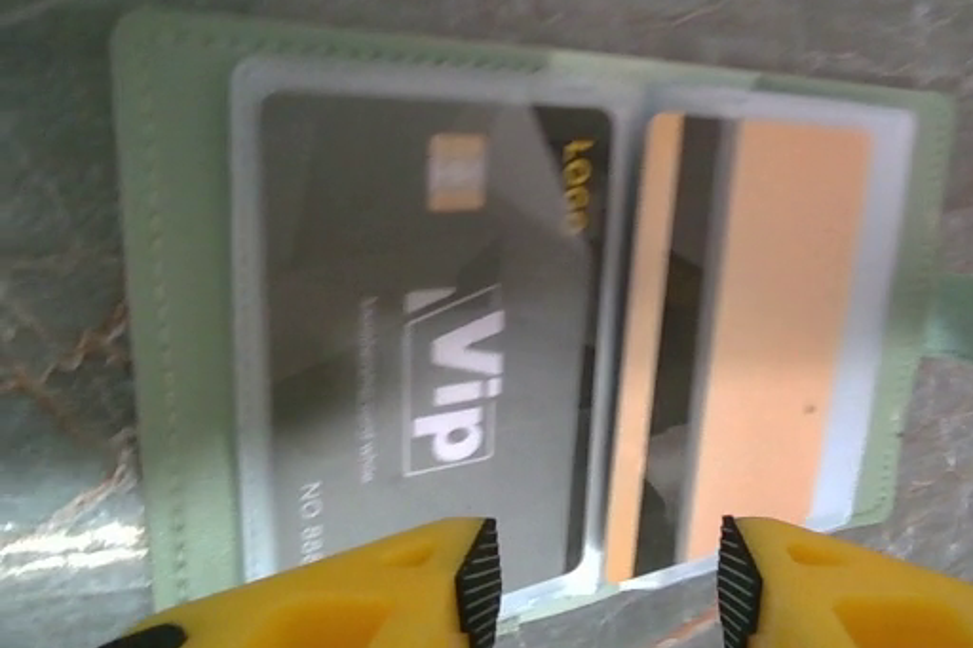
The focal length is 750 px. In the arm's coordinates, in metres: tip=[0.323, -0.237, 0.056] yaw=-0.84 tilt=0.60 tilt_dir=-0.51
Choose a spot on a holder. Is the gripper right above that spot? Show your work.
Holder: pixel (181, 310)
Going straight down, the gripper lands at: (477, 426)
Offset right in the picture ~ -0.040 m
Offset up in the picture ~ 0.028 m
Picture right, in the arm's axes = (cos(yaw), sin(yaw)) = (cos(-0.84), sin(-0.84)) = (0.667, -0.745)
Picture up, in the arm's axes = (-sin(yaw), cos(yaw)) = (0.745, 0.667)
Move = offset right * picture right + offset up * picture up = -0.040 * (0.667, -0.745) + 0.028 * (0.745, 0.667) = (-0.006, 0.048) m
Goal = tip + move = (0.323, -0.237) + (-0.006, 0.048) = (0.317, -0.189) m
Distance to move = sqrt((-0.006)**2 + 0.048**2) = 0.048 m
Lined up (within 0.02 m)? 0.048 >= 0.02, so no
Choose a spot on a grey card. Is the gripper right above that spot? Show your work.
Grey card: pixel (419, 369)
Going straight down, the gripper lands at: (477, 426)
Offset right in the picture ~ -0.008 m
Offset up in the picture ~ 0.012 m
Picture right, in the arm's axes = (cos(yaw), sin(yaw)) = (cos(-0.84), sin(-0.84)) = (0.667, -0.745)
Picture up, in the arm's axes = (-sin(yaw), cos(yaw)) = (0.745, 0.667)
Move = offset right * picture right + offset up * picture up = -0.008 * (0.667, -0.745) + 0.012 * (0.745, 0.667) = (0.004, 0.014) m
Goal = tip + move = (0.323, -0.237) + (0.004, 0.014) = (0.327, -0.223) m
Distance to move = sqrt(0.004**2 + 0.014**2) = 0.015 m
Lined up (within 0.02 m)? 0.015 < 0.02, so yes
